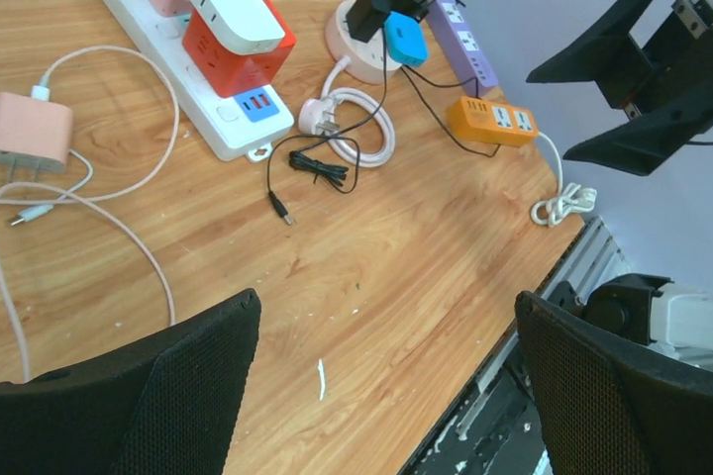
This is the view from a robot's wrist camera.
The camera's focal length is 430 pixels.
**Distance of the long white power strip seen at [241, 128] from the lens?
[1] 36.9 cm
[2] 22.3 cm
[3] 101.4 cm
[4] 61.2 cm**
1

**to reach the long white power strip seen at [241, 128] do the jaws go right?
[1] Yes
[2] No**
2

